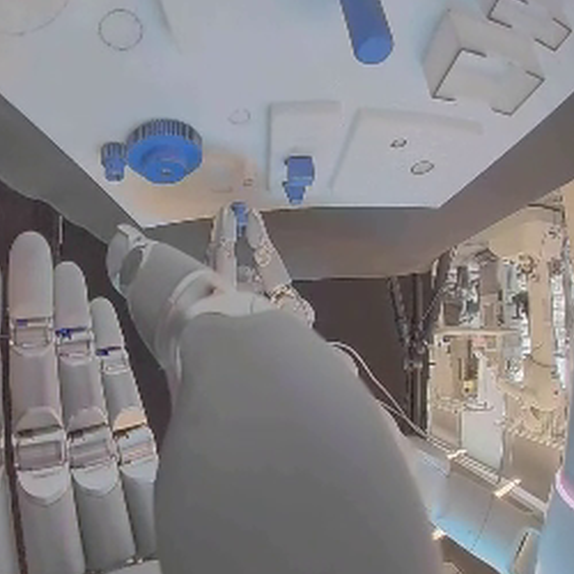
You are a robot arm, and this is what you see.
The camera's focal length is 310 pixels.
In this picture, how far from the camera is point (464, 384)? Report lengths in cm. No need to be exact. 305 centimeters
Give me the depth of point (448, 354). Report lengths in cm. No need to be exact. 323 centimeters
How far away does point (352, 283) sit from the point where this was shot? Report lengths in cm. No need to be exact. 83 centimeters
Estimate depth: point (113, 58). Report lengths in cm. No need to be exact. 15 centimeters
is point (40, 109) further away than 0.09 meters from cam yes
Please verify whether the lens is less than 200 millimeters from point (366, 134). no
